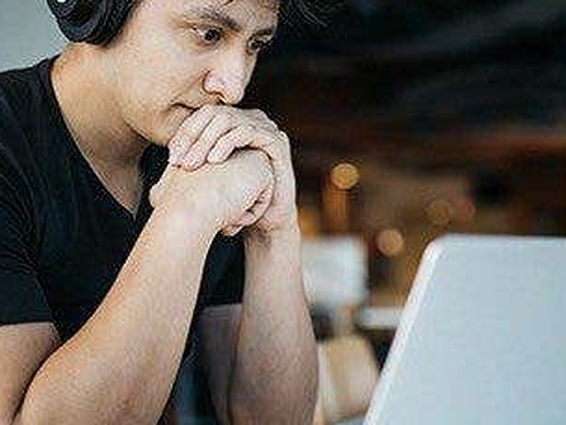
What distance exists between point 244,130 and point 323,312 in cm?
827

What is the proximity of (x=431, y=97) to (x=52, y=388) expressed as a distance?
425 inches

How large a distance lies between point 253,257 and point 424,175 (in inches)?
743

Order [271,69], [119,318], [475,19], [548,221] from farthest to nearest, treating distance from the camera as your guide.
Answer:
[548,221] > [271,69] > [475,19] > [119,318]

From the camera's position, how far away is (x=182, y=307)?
1.15 metres

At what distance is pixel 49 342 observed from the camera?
1162mm

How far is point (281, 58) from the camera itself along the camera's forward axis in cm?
964

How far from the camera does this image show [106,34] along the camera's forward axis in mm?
1362

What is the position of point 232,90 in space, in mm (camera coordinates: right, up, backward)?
(-59, 146, -1347)

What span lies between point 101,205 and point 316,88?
377 inches

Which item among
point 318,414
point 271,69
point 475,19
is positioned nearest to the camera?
point 318,414

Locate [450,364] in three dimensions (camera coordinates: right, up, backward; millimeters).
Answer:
(124, -113, -828)

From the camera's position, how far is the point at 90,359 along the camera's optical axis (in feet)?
3.58

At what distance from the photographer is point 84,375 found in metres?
1.08

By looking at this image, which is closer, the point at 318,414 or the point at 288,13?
the point at 288,13

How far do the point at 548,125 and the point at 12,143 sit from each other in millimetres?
13315

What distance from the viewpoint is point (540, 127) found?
14.3m

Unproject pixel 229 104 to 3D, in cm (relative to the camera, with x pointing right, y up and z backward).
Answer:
(-6, 13, -138)

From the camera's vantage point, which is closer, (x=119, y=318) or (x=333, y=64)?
(x=119, y=318)

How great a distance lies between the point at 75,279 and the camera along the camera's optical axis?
1374 millimetres

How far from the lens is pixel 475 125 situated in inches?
540

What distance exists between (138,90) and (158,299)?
0.32 metres
